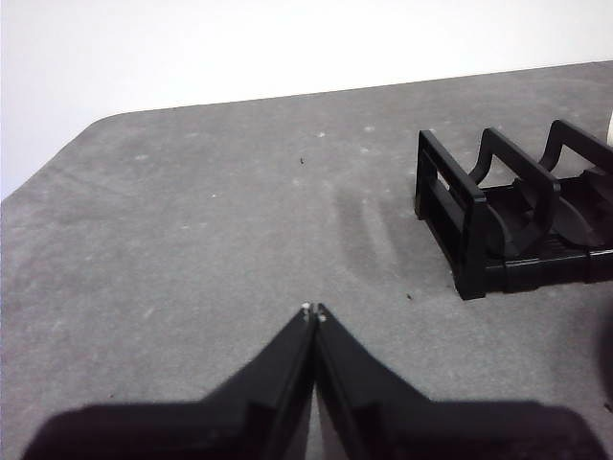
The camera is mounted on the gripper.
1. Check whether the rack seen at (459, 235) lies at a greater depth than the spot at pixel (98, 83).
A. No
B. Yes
A. No
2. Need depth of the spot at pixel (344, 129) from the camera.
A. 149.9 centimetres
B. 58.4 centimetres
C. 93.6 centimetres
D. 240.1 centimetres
B. 58.4 centimetres
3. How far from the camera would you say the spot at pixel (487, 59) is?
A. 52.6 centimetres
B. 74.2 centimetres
B. 74.2 centimetres
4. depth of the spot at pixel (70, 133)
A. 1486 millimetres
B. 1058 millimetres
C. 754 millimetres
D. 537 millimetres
C. 754 millimetres
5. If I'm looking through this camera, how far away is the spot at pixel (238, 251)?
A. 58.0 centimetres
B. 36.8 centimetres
B. 36.8 centimetres
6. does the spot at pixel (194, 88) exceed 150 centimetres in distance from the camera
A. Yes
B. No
B. No
